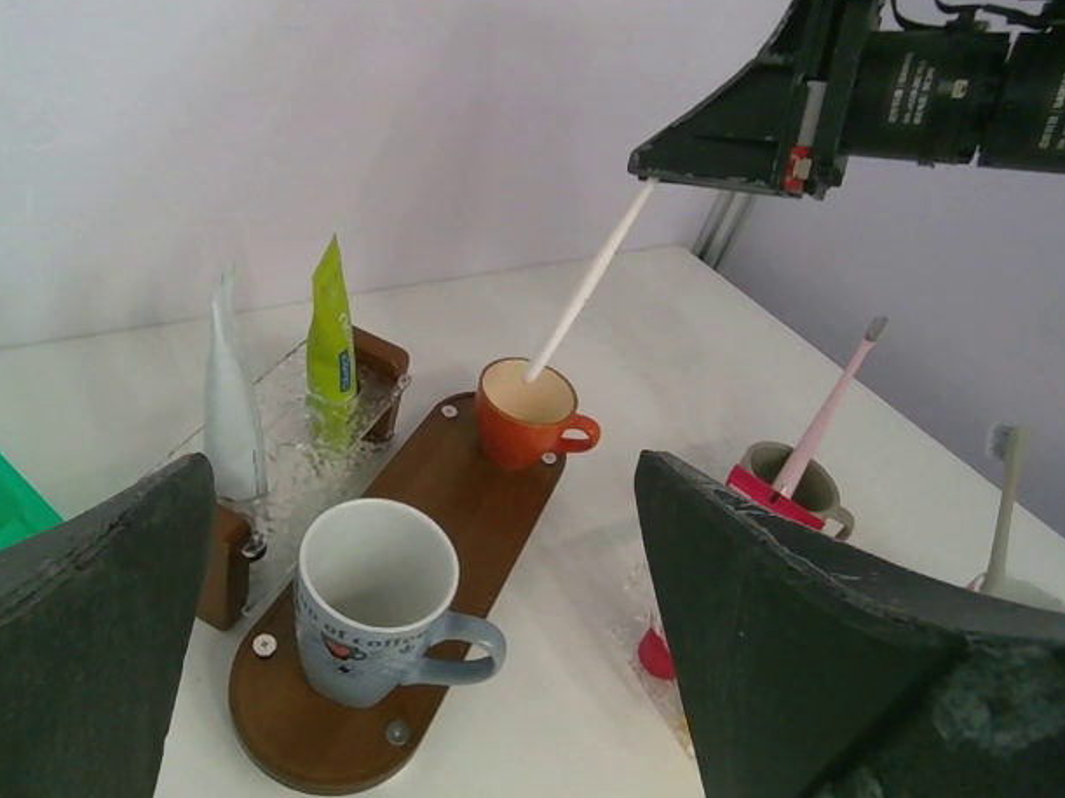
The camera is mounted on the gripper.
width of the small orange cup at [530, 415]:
0.07 m
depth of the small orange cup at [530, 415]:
0.50 m
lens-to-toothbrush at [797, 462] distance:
0.52 m
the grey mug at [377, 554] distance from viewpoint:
0.35 m
